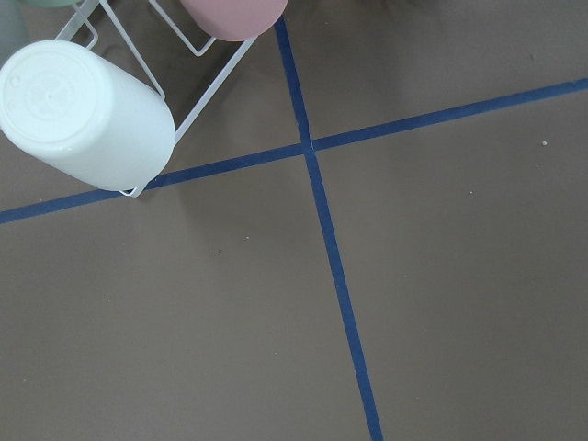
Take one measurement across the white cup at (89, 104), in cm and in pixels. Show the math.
Actual size ≈ 6.0 cm
Opposite edges: (56, 168), (111, 63)
Size in the image = √((111 − 56)² + (168 − 63)²) = 119 px
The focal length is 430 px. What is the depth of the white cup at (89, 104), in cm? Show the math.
Depth = focal length × actual size / size in the image = 430 × 6.0 / 119 = 21.7 cm
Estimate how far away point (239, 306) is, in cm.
35.7
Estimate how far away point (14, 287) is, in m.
0.357
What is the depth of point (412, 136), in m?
0.361
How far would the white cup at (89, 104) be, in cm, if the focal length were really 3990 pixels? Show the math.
Depth = focal length × actual size / size in the image = 3990 × 6.0 / 119 = 201.2 cm
